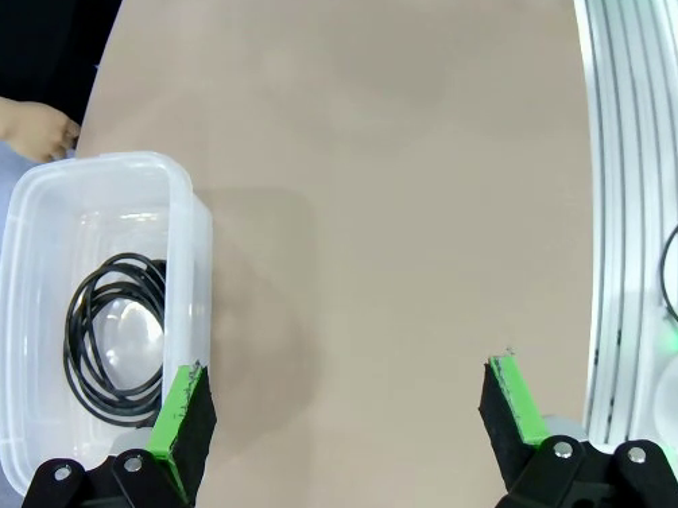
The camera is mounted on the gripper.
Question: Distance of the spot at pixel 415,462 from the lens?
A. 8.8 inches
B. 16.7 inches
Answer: B

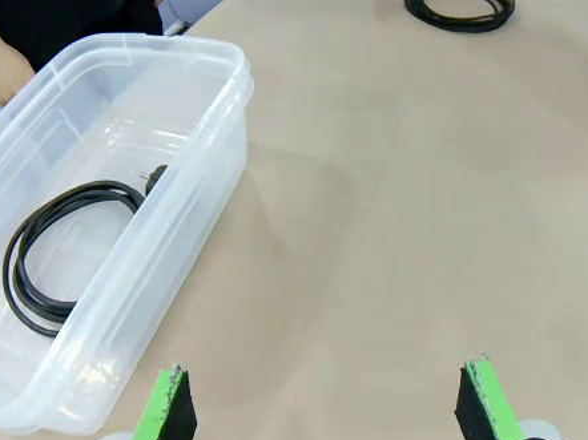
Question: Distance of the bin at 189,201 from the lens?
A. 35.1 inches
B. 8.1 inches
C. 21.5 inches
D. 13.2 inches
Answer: D

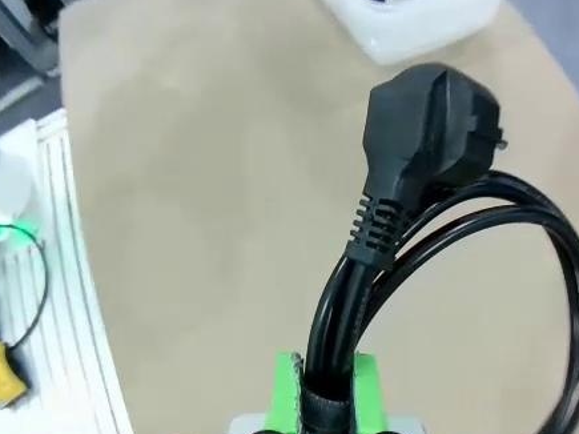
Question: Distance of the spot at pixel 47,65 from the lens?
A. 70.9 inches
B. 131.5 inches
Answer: A

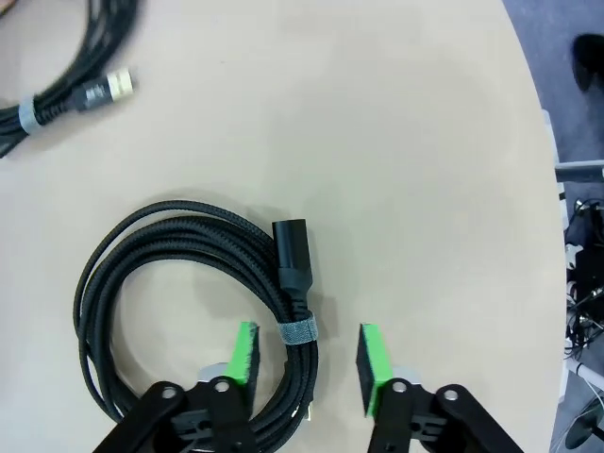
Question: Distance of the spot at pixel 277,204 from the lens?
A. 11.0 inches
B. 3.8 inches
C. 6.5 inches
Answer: C

